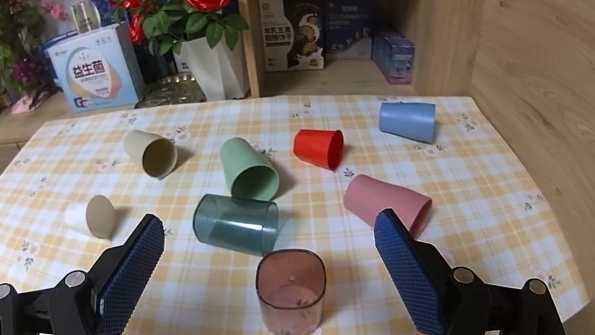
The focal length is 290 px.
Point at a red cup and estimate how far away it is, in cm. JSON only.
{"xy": [319, 149], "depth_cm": 44.0}
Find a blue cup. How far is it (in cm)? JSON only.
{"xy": [408, 121], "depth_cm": 48.0}
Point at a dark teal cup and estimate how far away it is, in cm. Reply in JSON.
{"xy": [236, 225], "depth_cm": 32.5}
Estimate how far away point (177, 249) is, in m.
0.37
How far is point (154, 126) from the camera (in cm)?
62.7
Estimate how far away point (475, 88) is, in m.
0.58
